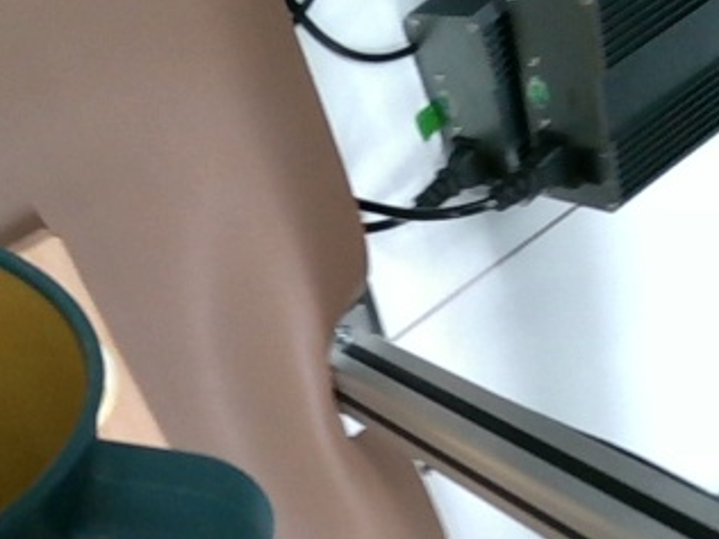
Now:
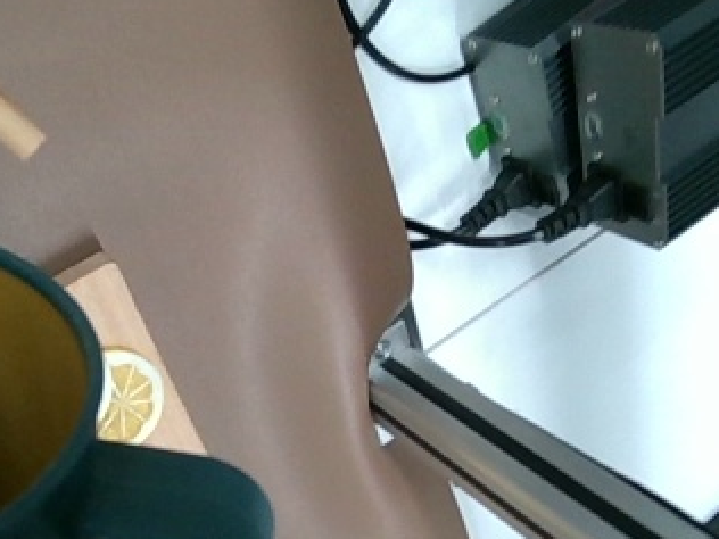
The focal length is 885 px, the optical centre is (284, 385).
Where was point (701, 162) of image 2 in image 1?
[648, 121]
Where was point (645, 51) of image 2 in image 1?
[580, 5]
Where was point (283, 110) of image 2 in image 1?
[225, 85]
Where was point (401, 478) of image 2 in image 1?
[373, 472]
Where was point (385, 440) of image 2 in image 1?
[353, 430]
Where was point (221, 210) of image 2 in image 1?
[168, 187]
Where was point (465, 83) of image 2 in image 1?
[409, 63]
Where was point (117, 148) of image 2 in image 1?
[56, 122]
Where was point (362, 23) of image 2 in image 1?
out of view
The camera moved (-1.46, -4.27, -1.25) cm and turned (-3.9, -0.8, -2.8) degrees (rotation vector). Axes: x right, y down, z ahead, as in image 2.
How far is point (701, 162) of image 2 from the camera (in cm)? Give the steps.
In image 1: (648, 121)
Lens distortion: small
Corrected for the turn = (648, 121) rotated by (3.9, 0.8, 2.8) degrees = (685, 71)
Shift in y = 71 − 162 = -91 px
Pixels from centre = 71 − 385 = -314 px
Depth = (focal length × move down − pixels from centre × move ahead) / shift = (885 × (-4.27) − (-314) × (-1.25)) / (-91) = (-3778.95 − 392.5) / (-91) = -4171.45 / (-91) = 45.8 cm
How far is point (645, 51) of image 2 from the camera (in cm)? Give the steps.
In image 1: (580, 5)
Lens distortion: small
Corrected for the turn = (580, 5) rotated by (3.9, 0.8, 2.8) degrees = (624, -55)
Shift in y = -55 − 51 = -106 px
Pixels from centre = -55 − 385 = -440 px
Depth = (focal length × move down − pixels from centre × move ahead) / shift = (885 × (-4.27) − (-440) × (-1.25)) / (-106) = (-3778.95 − 550) / (-106) = -4328.95 / (-106) = 40.8 cm
